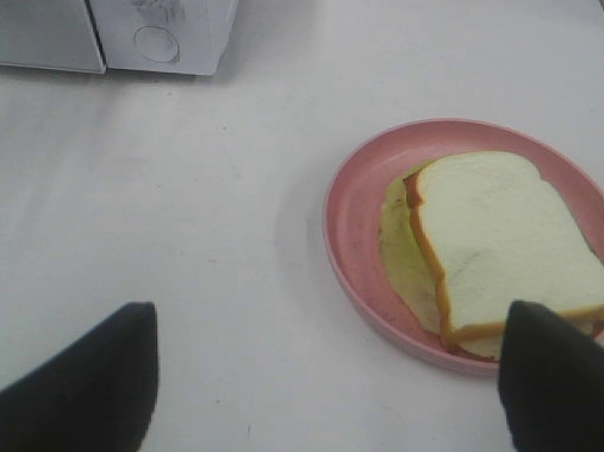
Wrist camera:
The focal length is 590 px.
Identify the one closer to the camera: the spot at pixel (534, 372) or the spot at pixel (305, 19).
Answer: The spot at pixel (534, 372).
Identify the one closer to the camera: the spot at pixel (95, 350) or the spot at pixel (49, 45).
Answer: The spot at pixel (95, 350).
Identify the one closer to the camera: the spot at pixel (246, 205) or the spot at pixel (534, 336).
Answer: The spot at pixel (534, 336).
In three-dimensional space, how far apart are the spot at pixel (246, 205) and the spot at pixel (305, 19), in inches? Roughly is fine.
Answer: 10 inches.
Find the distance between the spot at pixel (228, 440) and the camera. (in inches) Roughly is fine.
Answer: 14 inches.
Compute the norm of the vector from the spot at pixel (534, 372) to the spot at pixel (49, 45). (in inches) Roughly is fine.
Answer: 20 inches.
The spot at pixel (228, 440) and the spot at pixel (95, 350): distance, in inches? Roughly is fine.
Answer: 11 inches.
